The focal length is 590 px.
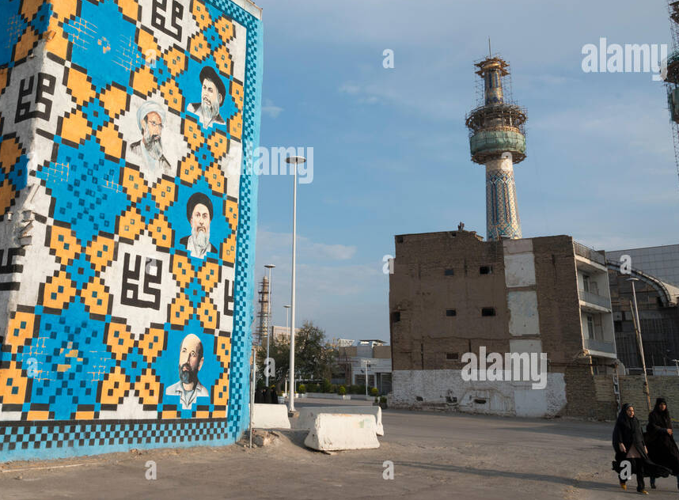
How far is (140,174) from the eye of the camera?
1469cm

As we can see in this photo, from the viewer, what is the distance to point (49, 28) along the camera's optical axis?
494 inches

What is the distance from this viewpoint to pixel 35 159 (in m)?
12.1

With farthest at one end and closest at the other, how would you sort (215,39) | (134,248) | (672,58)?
(672,58) > (215,39) > (134,248)

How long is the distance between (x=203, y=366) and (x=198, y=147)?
20.4ft

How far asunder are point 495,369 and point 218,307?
112 ft

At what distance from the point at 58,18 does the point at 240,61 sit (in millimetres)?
6961

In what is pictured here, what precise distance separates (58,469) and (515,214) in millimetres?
68211

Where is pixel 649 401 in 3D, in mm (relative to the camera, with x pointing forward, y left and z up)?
(36504, -17233, -8387)

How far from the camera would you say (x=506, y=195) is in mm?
74461

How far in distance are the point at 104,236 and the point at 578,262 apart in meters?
40.5

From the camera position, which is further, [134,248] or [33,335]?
[134,248]

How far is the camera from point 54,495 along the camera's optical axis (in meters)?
8.80

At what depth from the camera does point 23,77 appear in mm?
12617

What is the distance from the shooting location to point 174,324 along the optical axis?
50.3 feet

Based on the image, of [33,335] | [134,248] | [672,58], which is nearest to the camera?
[33,335]

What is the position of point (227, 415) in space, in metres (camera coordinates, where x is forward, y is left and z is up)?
(16.85, 3.20, -4.65)

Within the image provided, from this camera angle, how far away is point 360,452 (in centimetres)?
1722

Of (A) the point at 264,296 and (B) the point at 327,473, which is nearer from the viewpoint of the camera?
(B) the point at 327,473

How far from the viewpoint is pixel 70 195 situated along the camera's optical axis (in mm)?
12821

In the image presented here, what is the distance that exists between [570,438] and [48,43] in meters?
24.9

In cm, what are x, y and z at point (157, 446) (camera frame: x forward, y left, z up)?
(1450, 448, -480)

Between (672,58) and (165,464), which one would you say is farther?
(672,58)
